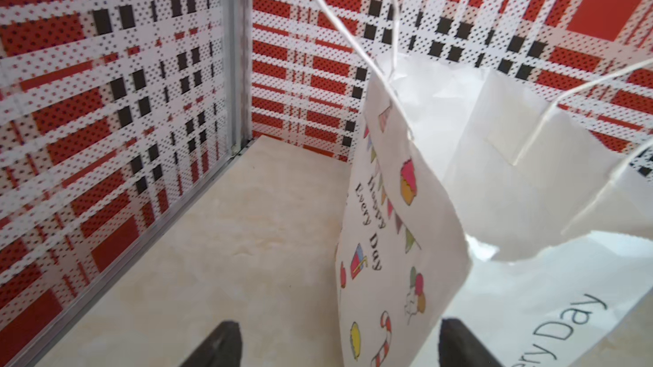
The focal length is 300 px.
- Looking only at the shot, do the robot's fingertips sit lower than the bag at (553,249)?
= yes
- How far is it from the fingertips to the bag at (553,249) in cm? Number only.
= 8.6
